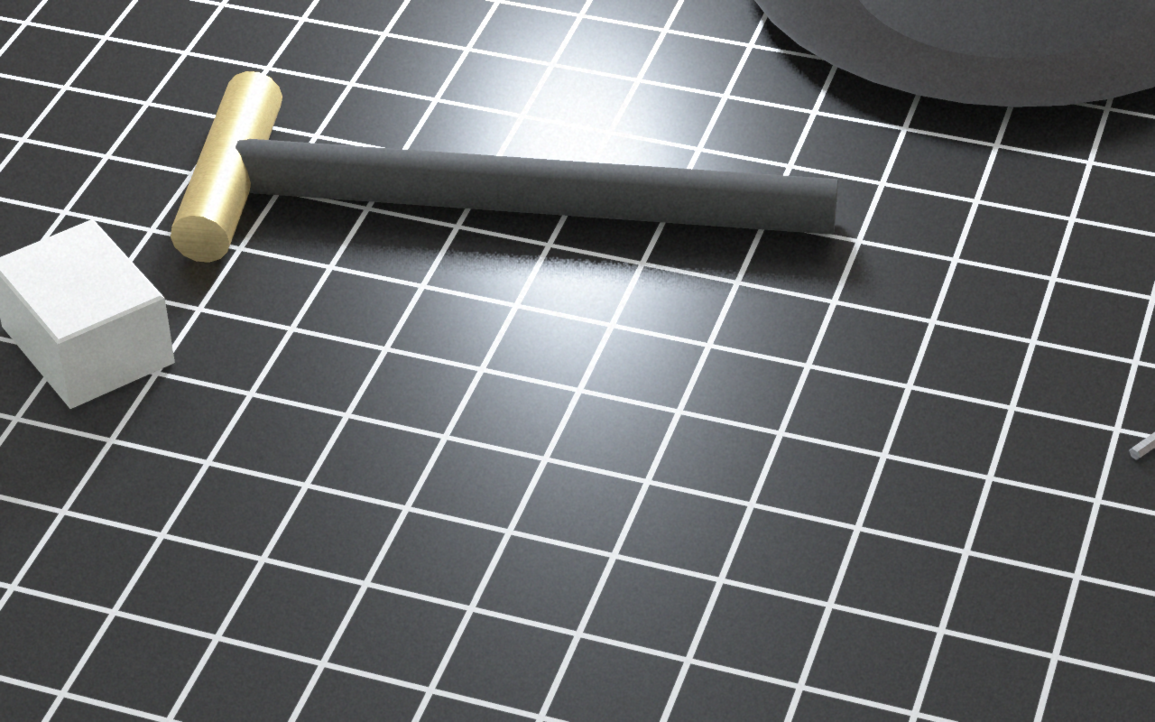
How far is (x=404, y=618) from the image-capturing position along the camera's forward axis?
1.048 m

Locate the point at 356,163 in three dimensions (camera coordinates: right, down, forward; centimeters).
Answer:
(-10.0, -9.0, 122.6)

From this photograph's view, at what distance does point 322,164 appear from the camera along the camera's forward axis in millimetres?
1228

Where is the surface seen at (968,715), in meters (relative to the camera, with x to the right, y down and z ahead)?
(0.146, 0.132, 1.006)

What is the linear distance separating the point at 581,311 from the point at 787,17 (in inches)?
8.95

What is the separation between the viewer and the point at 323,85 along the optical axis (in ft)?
4.307

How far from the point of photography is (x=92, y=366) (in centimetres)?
113.4

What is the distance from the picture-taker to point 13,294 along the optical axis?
3.747ft

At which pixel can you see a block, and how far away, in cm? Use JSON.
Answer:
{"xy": [83, 313], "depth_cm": 112.8}

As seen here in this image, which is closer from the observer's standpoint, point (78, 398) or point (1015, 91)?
point (78, 398)

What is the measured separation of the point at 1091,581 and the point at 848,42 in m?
0.357

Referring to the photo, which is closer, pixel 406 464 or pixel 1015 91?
pixel 406 464

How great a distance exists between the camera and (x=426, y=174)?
1222mm

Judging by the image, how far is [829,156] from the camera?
1.263 m

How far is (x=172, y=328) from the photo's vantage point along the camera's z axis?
1.180 meters

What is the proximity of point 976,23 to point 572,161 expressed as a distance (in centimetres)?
24.1

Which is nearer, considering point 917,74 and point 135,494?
point 135,494

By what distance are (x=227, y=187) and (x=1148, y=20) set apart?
463 mm
